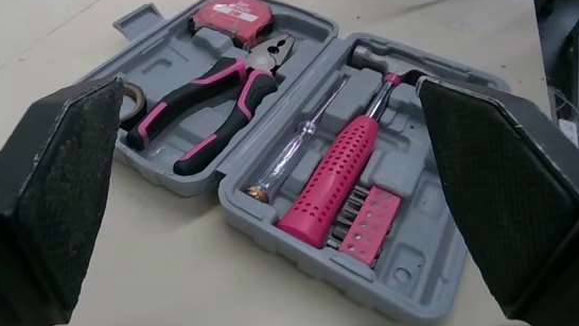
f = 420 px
[INFO] width (the pink handle at 308,221) (inches): 0.8
[INFO] estimated depth of the pink handle at 308,221 (inches): 7.7
[INFO] depth to the screwdriver at 273,178 (inches): 8.8
